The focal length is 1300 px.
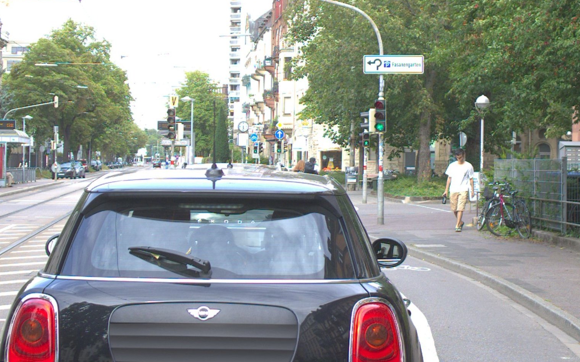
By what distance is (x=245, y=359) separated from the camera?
183 inches

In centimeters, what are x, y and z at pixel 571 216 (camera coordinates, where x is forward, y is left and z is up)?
(2271, -489, -62)

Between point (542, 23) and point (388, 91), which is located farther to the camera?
point (388, 91)

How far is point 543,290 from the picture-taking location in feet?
48.6

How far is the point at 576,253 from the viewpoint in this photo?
67.0 feet

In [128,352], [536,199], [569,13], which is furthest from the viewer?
[536,199]

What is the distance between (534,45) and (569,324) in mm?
7425

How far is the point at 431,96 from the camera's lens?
52.6 m

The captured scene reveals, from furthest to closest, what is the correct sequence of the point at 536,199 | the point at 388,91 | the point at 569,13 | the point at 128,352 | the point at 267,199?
the point at 388,91
the point at 536,199
the point at 569,13
the point at 267,199
the point at 128,352

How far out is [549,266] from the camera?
1795 cm

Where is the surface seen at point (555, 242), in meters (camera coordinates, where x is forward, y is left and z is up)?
(23.10, -4.68, -1.09)

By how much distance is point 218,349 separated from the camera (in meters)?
4.69

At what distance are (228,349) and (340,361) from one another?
405 mm

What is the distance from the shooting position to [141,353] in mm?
4645

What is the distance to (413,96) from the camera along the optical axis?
53.9 metres

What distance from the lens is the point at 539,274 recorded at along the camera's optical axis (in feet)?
54.9

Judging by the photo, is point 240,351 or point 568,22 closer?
point 240,351

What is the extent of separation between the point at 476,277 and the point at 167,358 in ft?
42.9

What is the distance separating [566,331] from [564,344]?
1087 millimetres

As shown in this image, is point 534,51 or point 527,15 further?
point 534,51

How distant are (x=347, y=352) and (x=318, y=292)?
0.78ft

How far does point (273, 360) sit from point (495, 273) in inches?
496

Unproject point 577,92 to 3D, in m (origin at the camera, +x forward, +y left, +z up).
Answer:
(18.28, -4.02, 1.22)
